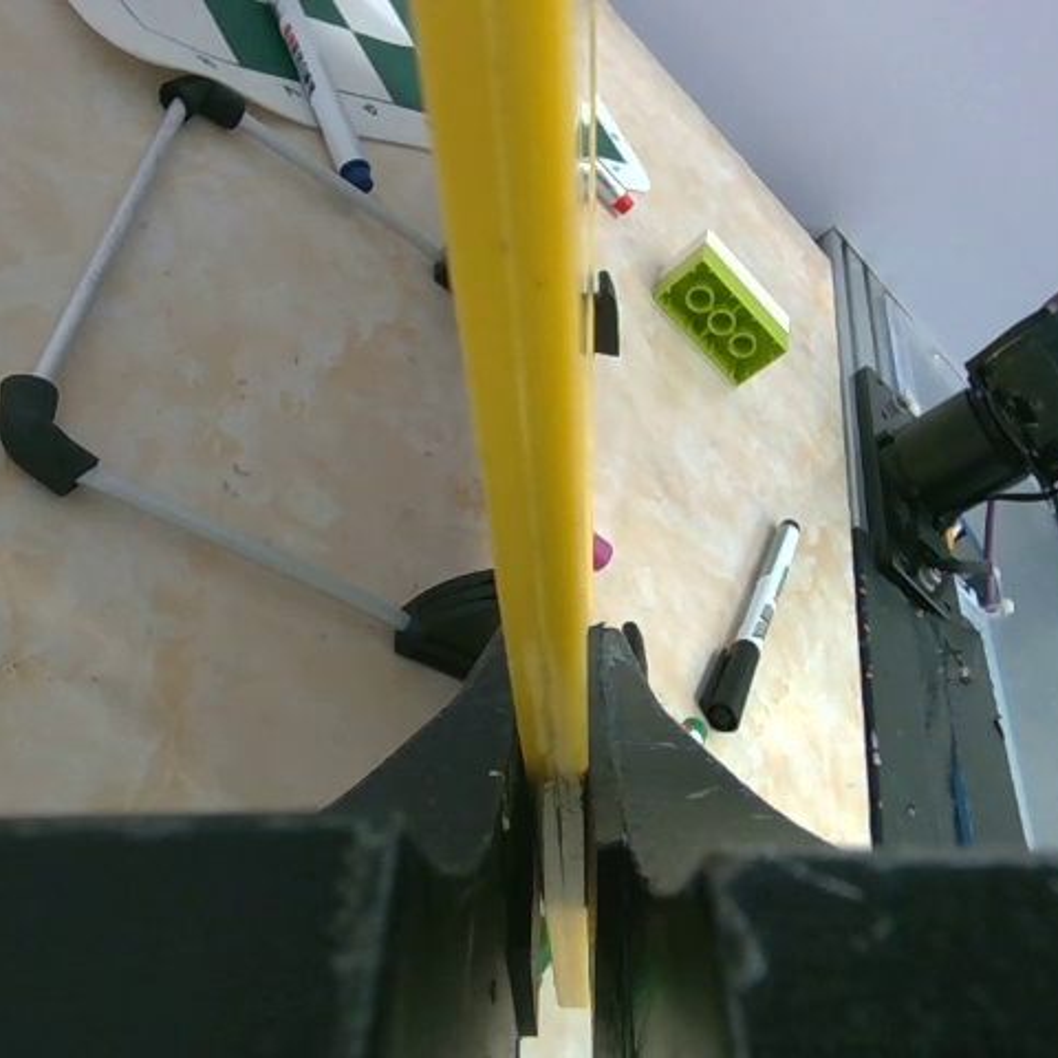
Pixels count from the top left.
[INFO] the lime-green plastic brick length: 0.069 m
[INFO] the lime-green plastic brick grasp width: 0.041 m
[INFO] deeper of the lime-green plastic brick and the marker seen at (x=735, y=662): The lime-green plastic brick
